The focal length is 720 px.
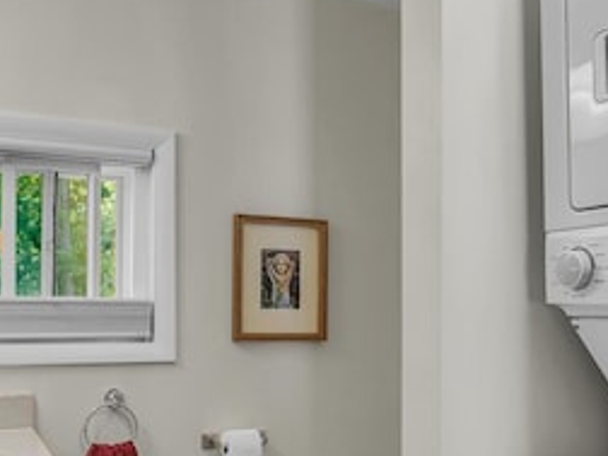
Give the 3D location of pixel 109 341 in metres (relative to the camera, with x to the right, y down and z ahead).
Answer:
(-0.63, 0.37, 2.31)

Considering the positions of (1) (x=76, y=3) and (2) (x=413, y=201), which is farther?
(1) (x=76, y=3)

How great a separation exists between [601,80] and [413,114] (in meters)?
0.31

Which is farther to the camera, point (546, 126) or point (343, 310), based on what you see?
point (343, 310)

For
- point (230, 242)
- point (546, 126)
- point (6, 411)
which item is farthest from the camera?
point (230, 242)

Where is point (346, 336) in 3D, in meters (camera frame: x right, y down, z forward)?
(0.16, 0.40, 2.63)

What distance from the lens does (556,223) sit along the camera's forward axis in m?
1.15

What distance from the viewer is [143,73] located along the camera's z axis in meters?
2.44

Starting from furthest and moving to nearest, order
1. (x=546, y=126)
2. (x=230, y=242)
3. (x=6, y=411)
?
(x=230, y=242) → (x=6, y=411) → (x=546, y=126)

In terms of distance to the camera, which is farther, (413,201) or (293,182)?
(293,182)

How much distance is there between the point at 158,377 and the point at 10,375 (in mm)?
446

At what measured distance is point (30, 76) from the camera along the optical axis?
2.29 meters

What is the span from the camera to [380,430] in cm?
265

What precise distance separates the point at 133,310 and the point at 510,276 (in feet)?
4.82

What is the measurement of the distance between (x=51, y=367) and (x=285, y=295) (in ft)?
2.66

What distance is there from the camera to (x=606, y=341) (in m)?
1.11

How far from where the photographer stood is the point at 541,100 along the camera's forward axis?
127cm

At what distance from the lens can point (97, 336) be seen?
2312mm

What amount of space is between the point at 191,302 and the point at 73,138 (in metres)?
0.63

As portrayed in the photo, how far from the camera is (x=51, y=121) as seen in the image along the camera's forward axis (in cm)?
229

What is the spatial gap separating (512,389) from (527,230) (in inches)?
10.8

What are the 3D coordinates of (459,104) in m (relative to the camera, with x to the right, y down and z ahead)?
(0.25, -0.19, 1.20)

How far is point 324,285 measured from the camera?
259 centimetres
